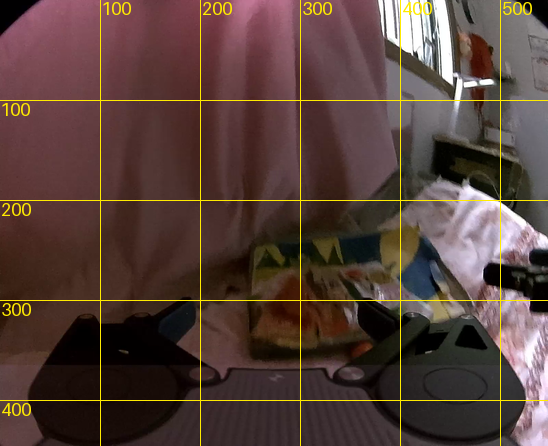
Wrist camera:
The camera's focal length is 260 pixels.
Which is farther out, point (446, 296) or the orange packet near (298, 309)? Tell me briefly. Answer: point (446, 296)
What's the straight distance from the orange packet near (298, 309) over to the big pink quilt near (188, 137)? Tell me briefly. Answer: About 303 mm apart.
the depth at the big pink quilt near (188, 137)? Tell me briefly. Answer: Estimated at 364 mm.
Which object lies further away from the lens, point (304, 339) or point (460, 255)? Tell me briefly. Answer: Point (460, 255) is further away.
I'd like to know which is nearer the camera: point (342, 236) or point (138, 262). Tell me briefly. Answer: That would be point (138, 262).
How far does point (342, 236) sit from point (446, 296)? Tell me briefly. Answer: roughly 246 mm
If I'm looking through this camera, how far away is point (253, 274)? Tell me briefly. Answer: Approximately 449 mm.
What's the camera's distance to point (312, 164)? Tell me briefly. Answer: The camera is 461 mm from point (312, 164).
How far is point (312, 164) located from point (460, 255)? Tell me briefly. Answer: Straight line: 361 mm.
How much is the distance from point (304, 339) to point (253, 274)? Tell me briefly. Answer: Estimated: 192 mm.
